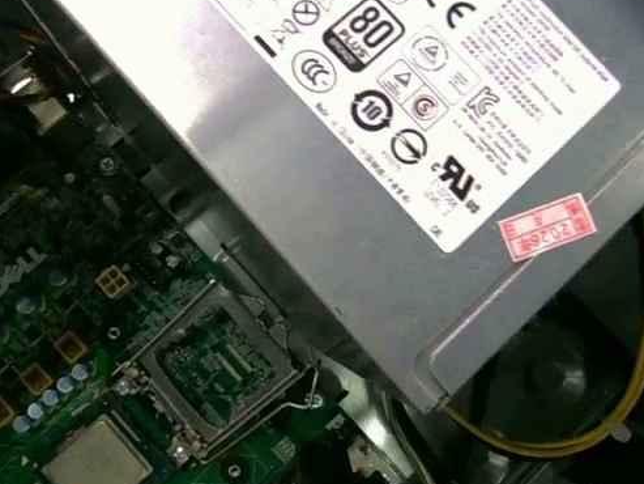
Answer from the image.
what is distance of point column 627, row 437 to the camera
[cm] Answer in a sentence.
The distance from the camera to point column 627, row 437 is 15.8 cm.
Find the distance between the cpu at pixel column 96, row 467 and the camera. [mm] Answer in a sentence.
Measured from the camera, the cpu at pixel column 96, row 467 is 195 mm away.
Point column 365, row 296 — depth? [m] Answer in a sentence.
Point column 365, row 296 is at a depth of 0.080 m.
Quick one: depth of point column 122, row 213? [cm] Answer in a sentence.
Point column 122, row 213 appears at a camera distance of 21.6 cm.
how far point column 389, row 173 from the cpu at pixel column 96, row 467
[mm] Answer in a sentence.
distance from point column 389, row 173 to the cpu at pixel column 96, row 467 is roughly 180 mm
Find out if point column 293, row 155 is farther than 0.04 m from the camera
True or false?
true
